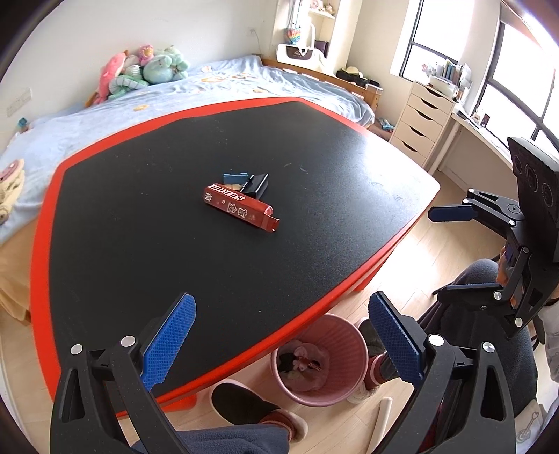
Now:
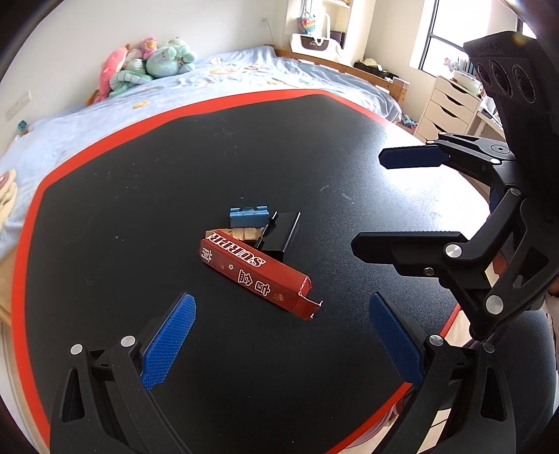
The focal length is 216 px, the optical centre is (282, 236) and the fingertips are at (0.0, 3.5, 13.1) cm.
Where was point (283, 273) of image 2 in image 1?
[255, 204]
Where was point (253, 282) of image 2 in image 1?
[236, 209]
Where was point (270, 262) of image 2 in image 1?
[247, 198]
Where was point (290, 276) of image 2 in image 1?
[259, 205]
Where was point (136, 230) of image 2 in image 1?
[156, 188]
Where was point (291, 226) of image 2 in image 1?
[261, 180]
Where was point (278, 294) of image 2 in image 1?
[251, 215]
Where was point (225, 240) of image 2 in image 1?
[220, 188]
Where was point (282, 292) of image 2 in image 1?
[254, 213]
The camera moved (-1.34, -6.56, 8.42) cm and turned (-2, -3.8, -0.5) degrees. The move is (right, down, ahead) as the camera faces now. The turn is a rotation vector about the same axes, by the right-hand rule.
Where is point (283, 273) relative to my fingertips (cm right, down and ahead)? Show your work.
Match in image 1: (255, 204)
Lens distortion: small
With the camera's turn undone = (255, 204) rotated by (2, 3.8, 0.5) degrees = (270, 196)
Shift in y = 196 - 273 = -77 px
Pixels from centre = 196 - 236 = -40 px
Depth = (focal length * move down - pixels from centre * move ahead) / shift = (216 * (-6.56) - (-40) * 8.42) / (-77) = (-1416.96 - (-336.8)) / (-77) = -1080.16 / (-77) = 14.0 cm
Right of the camera = (x - centre x) * depth / focal length = (283 - 282) * 14.0 / 216 = 0.1 cm
Down from the camera = (y - centre y) * depth / focal length = (273 - 236) * 14.0 / 216 = 2.4 cm
Offset = (right, down, depth) - fingertips = (0.1, 2.4, 14.0) - (0.0, 3.5, 13.1) = (0.1, -1.1, 0.9) cm
Is that point where the fingertips would close? maybe
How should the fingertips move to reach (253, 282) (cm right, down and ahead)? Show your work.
Match in image 1: (236, 209)
Lens distortion: small
With the camera's turn undone = (236, 209) rotated by (2, 3.8, 0.5) degrees = (251, 201)
Shift in y = 201 - 282 = -81 px
Pixels from centre = 201 - 236 = -35 px
Depth = (focal length * move down - pixels from centre * move ahead) / shift = (216 * (-6.56) - (-35) * 8.42) / (-81) = (-1416.96 - (-294.7)) / (-81) = -1122.26 / (-81) = 13.9 cm
Right of the camera = (x - centre x) * depth / focal length = (253 - 282) * 13.9 / 216 = -1.9 cm
Down from the camera = (y - centre y) * depth / focal length = (282 - 236) * 13.9 / 216 = 3.0 cm
Offset = (right, down, depth) - fingertips = (-1.9, 3.0, 13.9) - (0.0, 3.5, 13.1) = (-1.9, -0.5, 0.8) cm
Is that point where the fingertips would close? maybe
